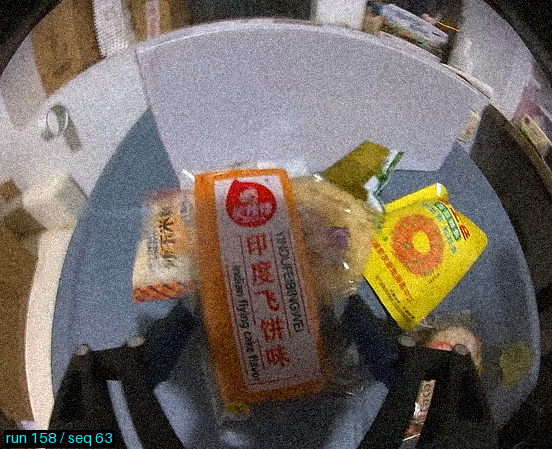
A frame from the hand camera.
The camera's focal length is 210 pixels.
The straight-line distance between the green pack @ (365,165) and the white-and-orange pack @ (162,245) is 14.3 cm.
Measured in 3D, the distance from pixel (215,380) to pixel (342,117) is 17.5 cm.
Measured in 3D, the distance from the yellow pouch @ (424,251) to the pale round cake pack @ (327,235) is 7.5 cm.
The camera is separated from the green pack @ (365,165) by 13.2 cm.
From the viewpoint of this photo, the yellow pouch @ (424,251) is 11.9 cm away.
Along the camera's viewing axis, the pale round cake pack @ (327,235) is 11.5 cm out.
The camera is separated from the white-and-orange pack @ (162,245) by 11.5 cm.
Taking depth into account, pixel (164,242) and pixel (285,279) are 7.5 cm apart.
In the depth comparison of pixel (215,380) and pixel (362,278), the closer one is pixel (215,380).
